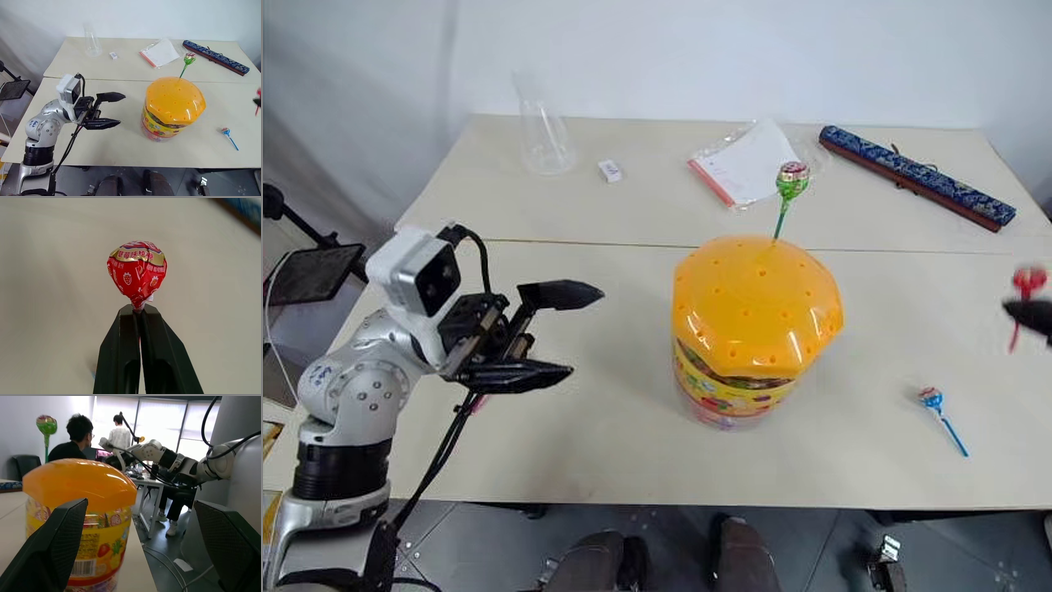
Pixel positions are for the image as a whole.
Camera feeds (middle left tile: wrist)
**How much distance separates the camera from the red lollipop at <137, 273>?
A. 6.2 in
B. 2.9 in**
B

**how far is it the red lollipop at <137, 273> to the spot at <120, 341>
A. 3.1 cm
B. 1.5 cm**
A

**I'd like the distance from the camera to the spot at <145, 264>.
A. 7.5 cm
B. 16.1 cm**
A

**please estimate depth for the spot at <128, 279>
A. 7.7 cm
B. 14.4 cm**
A

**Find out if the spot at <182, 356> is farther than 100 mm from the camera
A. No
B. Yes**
A

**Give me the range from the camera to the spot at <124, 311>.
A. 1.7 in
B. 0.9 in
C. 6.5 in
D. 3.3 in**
D

